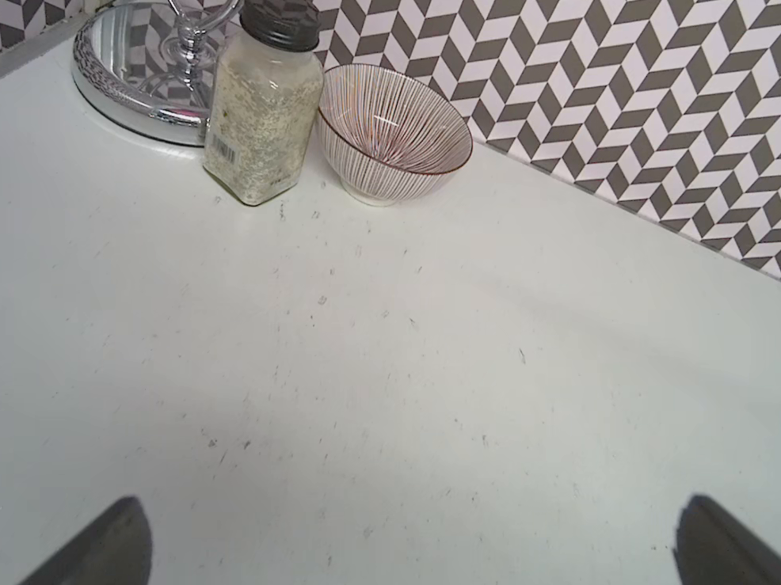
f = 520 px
Would the spice jar be cut away before the middle if you cropped the photo bit by bit from its right side? Return JSON.

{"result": "no"}

Would the test x < width / 2 evaluate to true for the spice jar? Return JSON.

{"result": "yes"}

